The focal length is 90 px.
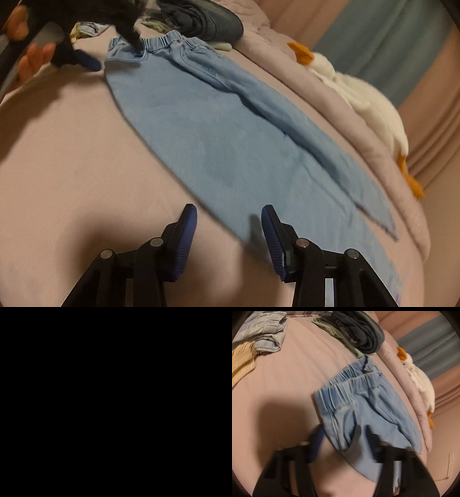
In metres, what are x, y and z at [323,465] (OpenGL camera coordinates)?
(-0.028, -0.074, -0.085)

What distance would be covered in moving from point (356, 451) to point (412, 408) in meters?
0.488

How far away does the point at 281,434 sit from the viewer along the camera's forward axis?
0.071 m

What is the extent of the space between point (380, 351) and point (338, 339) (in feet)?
0.754

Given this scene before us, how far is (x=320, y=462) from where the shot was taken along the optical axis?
0.279ft

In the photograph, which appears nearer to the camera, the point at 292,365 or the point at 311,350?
the point at 292,365

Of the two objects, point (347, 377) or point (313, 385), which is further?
point (347, 377)

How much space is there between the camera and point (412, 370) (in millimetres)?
516

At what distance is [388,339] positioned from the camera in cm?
55.9

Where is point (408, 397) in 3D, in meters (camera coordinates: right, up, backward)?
(0.357, 0.041, -0.416)

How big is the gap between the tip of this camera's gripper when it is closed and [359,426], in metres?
0.020

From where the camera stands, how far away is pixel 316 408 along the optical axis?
0.108 m

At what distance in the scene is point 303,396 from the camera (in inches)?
4.02

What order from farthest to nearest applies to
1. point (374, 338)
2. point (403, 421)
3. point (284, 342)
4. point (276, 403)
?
point (403, 421)
point (374, 338)
point (284, 342)
point (276, 403)

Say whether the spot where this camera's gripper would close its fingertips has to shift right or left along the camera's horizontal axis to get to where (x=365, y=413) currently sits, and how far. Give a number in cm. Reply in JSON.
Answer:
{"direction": "right", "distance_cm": 3.4}

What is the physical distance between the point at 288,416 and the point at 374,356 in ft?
1.225

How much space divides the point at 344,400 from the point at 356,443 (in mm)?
61

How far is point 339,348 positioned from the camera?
0.191 metres

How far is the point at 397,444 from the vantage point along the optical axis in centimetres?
18.5

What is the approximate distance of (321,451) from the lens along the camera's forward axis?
0.301 feet

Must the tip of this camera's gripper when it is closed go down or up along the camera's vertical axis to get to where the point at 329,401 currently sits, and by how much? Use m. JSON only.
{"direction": "up", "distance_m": 0.039}

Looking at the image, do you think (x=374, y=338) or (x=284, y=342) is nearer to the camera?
(x=284, y=342)

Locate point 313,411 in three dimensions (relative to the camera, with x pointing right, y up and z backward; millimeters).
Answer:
(-41, -9, -104)

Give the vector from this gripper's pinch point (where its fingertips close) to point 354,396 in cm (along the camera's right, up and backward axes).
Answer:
(1.3, 4.9, -1.3)

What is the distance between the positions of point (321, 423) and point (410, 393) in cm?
48.5

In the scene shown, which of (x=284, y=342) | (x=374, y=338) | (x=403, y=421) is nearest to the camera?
(x=284, y=342)

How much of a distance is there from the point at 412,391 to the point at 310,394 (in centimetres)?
49.7
